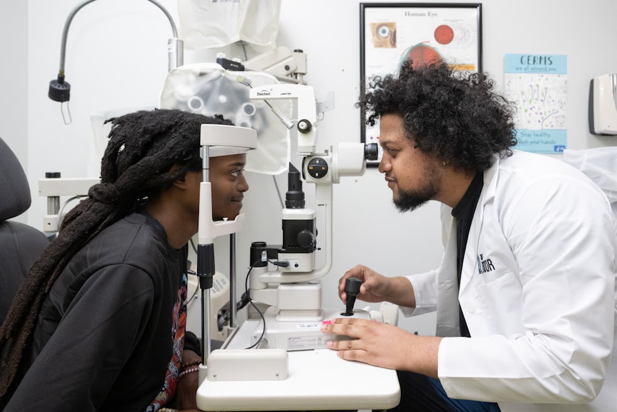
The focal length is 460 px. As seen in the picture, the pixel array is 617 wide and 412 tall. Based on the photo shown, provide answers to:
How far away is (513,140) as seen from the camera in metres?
1.17

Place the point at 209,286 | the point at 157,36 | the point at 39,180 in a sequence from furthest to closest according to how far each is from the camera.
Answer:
the point at 157,36 → the point at 39,180 → the point at 209,286

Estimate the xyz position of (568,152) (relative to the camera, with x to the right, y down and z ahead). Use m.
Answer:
(0.71, -0.15, 1.26)

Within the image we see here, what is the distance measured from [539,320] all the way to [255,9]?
4.76ft

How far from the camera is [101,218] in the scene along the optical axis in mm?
947

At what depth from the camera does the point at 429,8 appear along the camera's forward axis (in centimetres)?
199

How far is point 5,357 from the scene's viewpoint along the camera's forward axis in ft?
2.97

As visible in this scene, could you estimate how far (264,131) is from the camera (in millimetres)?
1702

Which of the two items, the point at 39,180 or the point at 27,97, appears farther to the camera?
the point at 27,97

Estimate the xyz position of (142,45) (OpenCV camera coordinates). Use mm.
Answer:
(-727, -701, 2012)

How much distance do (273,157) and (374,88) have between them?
0.56m

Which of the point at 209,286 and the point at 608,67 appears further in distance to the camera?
the point at 608,67

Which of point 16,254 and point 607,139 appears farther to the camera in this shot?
point 607,139

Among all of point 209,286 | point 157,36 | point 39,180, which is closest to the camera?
point 209,286

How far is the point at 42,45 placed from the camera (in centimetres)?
201

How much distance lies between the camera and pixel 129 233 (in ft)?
2.93

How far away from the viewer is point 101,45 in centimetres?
202

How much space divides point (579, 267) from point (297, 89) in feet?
2.45

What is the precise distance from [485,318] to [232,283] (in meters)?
0.62

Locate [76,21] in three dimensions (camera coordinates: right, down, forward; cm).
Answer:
(-102, -81, 201)

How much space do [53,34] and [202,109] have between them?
93 cm

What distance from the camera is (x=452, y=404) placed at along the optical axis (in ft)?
3.60

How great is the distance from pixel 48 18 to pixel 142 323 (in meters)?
1.76
